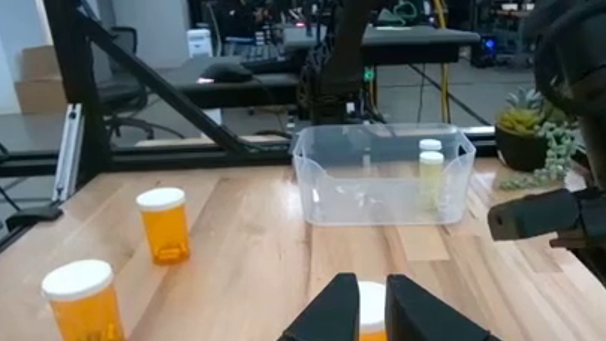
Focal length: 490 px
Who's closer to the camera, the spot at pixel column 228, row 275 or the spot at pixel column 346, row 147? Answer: spot at pixel column 228, row 275
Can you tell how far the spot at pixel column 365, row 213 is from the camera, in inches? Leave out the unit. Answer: 20.8
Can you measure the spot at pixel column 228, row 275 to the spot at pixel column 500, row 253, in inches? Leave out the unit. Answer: 10.3
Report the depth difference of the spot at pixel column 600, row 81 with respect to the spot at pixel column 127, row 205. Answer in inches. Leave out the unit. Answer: -15.2
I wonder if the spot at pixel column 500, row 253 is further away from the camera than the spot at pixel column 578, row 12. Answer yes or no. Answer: yes
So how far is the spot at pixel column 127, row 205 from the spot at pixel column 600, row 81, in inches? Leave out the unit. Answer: 21.6
